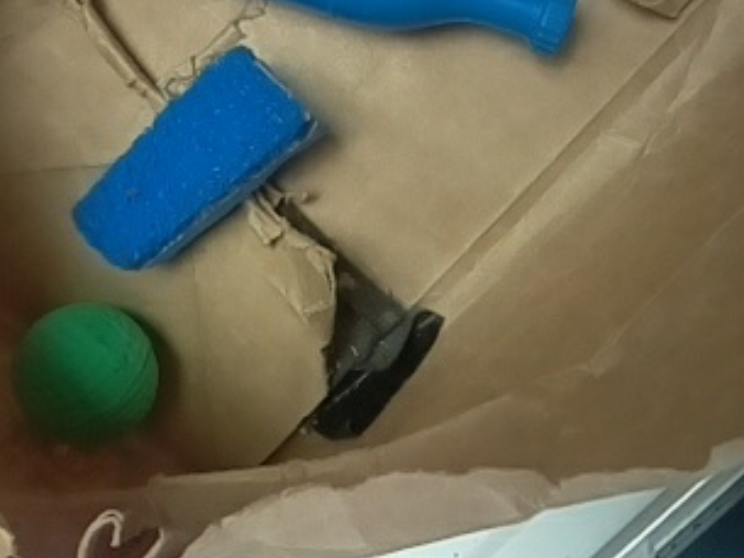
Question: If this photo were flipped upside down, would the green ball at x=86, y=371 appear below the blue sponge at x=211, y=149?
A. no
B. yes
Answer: A. no

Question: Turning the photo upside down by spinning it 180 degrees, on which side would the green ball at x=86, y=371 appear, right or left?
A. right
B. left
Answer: A. right

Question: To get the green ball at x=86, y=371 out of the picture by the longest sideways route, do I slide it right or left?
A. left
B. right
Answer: B. right

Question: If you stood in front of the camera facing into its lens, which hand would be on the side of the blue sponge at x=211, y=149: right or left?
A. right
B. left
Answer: A. right

